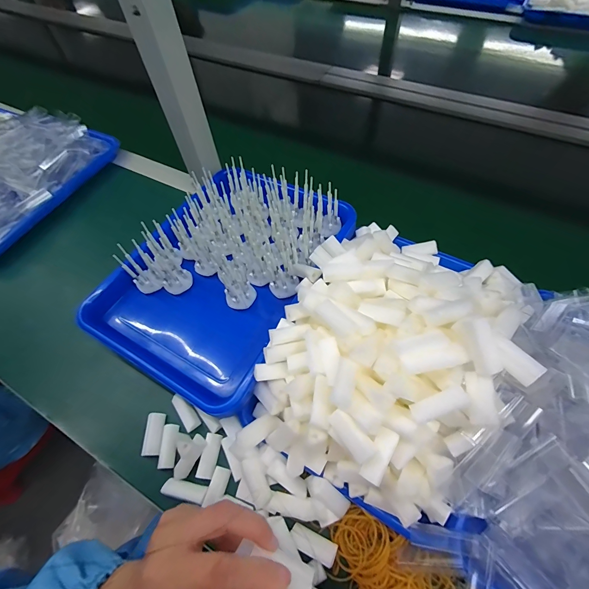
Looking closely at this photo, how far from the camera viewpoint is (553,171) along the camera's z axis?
3.718 ft

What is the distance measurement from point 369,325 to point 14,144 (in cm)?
70.4

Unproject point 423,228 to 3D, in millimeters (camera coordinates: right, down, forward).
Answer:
(650, -328, 1583)

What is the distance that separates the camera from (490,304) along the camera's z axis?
31.3 centimetres

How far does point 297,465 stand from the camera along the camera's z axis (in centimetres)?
30.3

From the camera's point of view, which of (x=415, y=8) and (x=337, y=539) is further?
(x=415, y=8)

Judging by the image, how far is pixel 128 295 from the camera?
0.428 meters

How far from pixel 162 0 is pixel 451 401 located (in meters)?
0.504

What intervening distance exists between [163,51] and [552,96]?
1718mm

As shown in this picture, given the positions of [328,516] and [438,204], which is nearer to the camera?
[328,516]

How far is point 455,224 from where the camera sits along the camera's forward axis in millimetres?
1471

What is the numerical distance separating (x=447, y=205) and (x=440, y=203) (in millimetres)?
32

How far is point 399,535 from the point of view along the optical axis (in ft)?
0.954

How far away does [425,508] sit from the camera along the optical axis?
0.862ft

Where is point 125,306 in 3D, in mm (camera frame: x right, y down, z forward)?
(-228, 18, 421)

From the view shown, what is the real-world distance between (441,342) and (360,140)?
1416 millimetres

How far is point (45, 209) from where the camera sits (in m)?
0.559

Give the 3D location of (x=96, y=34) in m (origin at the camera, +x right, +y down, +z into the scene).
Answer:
(-1.176, -1.542, 1.914)

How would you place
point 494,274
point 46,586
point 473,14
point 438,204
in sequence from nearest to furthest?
1. point 46,586
2. point 494,274
3. point 473,14
4. point 438,204

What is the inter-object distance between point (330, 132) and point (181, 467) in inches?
59.29

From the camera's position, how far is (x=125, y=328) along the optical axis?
40.4 centimetres

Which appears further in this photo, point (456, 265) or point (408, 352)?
point (456, 265)

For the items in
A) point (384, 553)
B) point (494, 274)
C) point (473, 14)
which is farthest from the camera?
point (473, 14)
